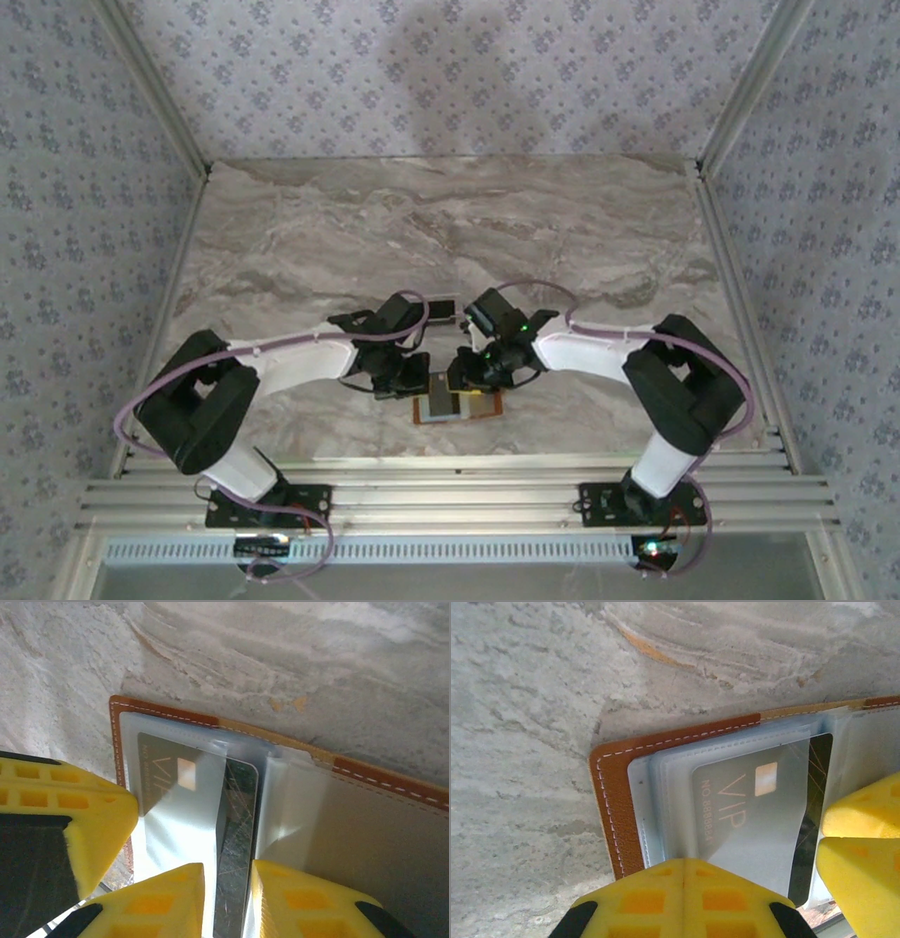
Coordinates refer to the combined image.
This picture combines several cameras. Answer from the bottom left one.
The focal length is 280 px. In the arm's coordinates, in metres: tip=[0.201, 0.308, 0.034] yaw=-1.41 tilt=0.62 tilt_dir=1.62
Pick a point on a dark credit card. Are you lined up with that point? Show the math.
Dark credit card: at (237, 832)
Spot straight below the gripper: (232, 869)
Error right in the picture ~ 0.002 m
Error up in the picture ~ 0.016 m
Picture right, in the arm's axes = (cos(yaw), sin(yaw)) = (cos(-1.41), sin(-1.41)) = (0.160, -0.987)
Picture up, in the arm's axes = (-sin(yaw), cos(yaw)) = (0.987, 0.160)
Move = error right * picture right + error up * picture up = 0.002 * (0.160, -0.987) + 0.016 * (0.987, 0.160) = (0.016, 0.001) m
Goal = tip + move = (0.201, 0.308) + (0.016, 0.001) = (0.217, 0.309) m
Distance to move = sqrt(0.016**2 + 0.001**2) = 0.016 m
Lined up (within 0.02 m)? 0.016 < 0.02, so yes
